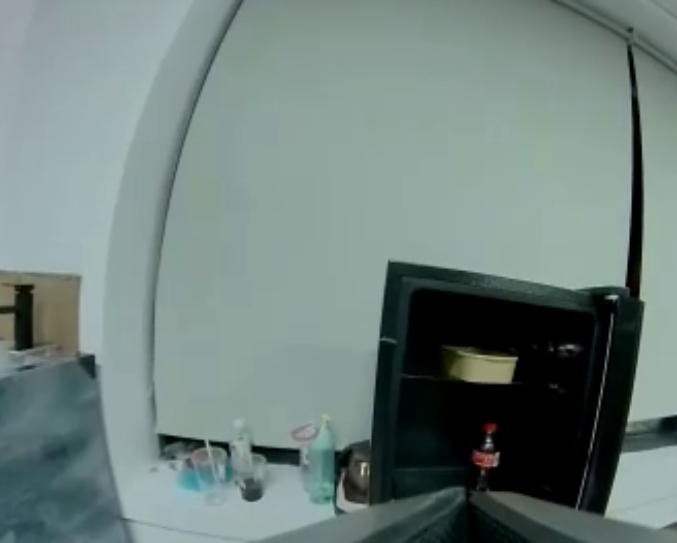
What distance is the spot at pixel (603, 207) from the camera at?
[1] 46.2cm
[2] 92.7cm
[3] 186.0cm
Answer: 2
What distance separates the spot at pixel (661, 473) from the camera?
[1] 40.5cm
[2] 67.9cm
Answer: 2
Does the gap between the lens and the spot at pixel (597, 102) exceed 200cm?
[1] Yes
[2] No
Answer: 2
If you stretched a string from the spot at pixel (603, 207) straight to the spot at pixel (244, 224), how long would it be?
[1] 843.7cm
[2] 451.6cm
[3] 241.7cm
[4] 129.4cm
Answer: 4
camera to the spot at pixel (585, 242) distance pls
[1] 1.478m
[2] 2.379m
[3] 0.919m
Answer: 3
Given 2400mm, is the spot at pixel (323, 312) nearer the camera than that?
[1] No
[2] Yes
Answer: 2
